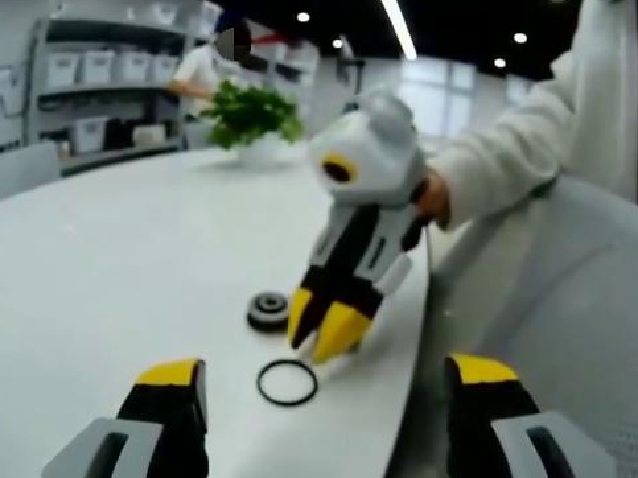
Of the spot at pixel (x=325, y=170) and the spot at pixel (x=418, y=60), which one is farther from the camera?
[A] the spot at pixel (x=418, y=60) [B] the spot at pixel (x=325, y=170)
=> A
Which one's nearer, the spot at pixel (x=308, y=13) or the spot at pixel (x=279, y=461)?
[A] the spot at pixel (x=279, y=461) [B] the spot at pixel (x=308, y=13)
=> A
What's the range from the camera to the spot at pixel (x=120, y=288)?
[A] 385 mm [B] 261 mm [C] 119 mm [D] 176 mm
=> B
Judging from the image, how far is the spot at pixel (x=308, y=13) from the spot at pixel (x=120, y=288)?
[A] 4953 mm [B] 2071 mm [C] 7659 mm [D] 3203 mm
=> A
